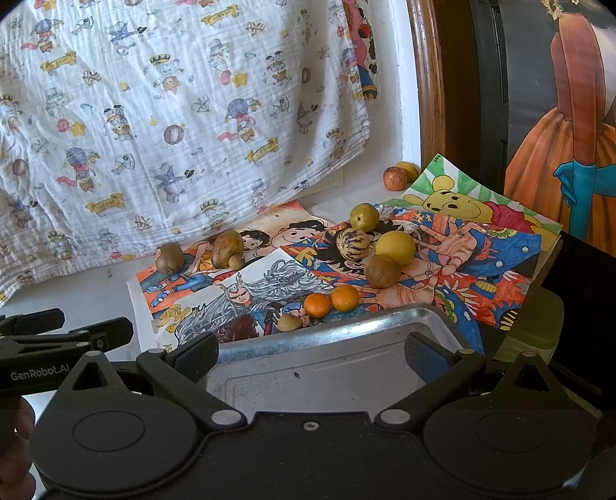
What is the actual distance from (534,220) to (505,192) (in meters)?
0.29

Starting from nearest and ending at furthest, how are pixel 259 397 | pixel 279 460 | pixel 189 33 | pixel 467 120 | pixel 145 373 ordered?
pixel 279 460
pixel 145 373
pixel 259 397
pixel 189 33
pixel 467 120

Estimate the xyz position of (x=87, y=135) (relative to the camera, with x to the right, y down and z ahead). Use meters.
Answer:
(-0.372, -0.216, 0.335)

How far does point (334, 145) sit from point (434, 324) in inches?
17.63

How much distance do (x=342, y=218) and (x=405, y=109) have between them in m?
0.39

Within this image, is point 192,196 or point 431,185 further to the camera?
point 431,185

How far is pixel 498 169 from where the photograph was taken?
0.71 meters

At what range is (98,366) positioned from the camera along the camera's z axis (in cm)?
6.6

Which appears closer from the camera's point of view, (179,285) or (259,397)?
(259,397)

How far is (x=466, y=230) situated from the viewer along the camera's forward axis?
44.2 centimetres

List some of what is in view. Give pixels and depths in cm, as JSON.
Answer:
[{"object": "apple", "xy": [394, 177], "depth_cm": 66.9}, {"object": "metal tray", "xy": [347, 369], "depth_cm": 29.1}, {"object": "striped fruit", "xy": [353, 241], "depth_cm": 43.5}, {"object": "green fruit", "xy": [363, 216], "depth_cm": 50.1}, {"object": "yellow fruit", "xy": [396, 247], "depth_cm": 41.0}]

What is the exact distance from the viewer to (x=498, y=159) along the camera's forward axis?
2.285ft

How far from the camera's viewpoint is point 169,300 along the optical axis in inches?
16.61

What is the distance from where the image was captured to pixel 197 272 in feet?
1.60

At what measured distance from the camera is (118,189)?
1.328ft

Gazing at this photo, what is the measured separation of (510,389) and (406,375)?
23.1 centimetres

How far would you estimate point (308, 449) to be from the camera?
0.05m

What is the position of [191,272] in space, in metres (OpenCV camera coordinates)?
(-0.217, 0.013, 0.490)
